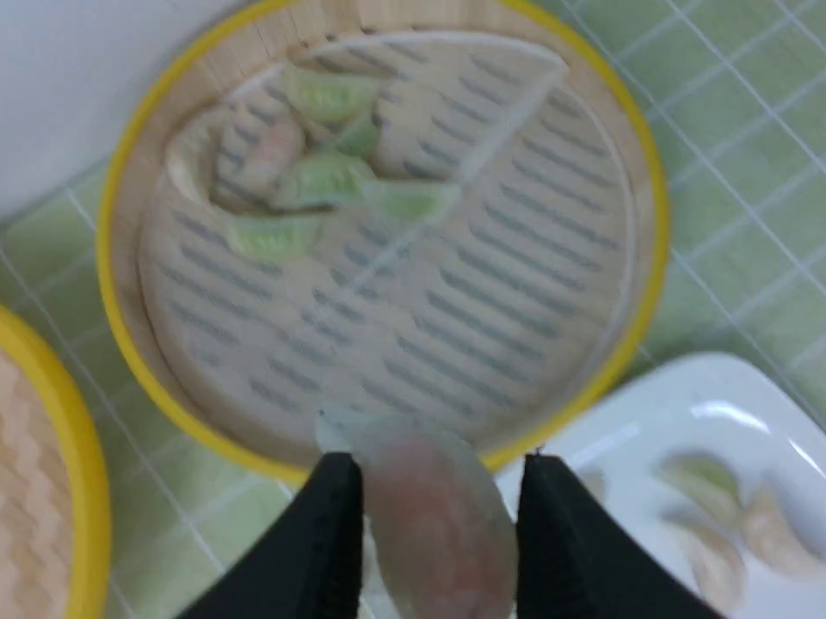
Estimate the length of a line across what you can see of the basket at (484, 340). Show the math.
Physical size ≈ 25.6 cm
Edge pixels: (97, 241), (668, 241)
Size in pixels = 668 - 97 = 571 px
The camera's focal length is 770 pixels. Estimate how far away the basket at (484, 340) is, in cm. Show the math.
Depth = focal length · physical size / size in pixels = 770 · 25.6 / 571 = 34.5 cm
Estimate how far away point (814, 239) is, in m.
0.412
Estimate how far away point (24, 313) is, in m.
0.414
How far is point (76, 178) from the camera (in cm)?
43.0
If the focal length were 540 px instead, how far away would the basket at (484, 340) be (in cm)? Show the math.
Depth = focal length · physical size / size in pixels = 540 · 25.6 / 571 = 24.2 cm
